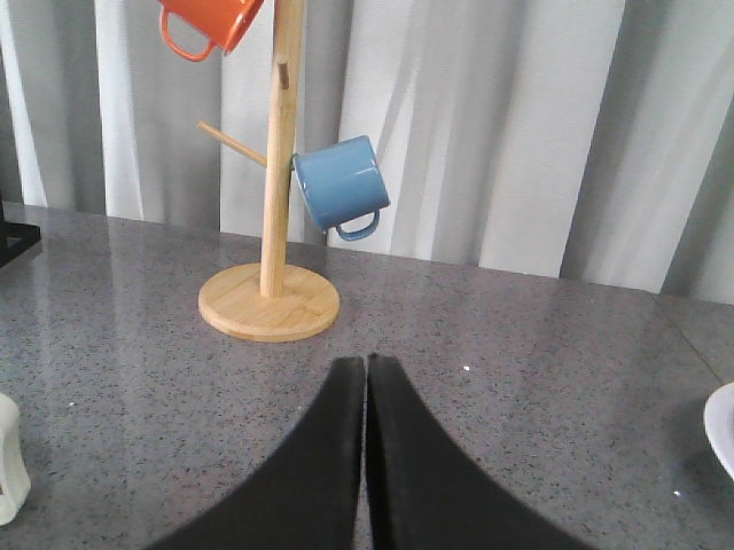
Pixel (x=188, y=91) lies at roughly 0.661 metres from the camera.
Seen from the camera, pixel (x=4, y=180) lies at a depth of 0.695 metres.
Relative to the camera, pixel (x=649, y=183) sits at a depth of 0.613 metres.
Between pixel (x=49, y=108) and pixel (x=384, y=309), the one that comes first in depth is pixel (x=384, y=309).
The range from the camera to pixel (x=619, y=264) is 0.668 metres.
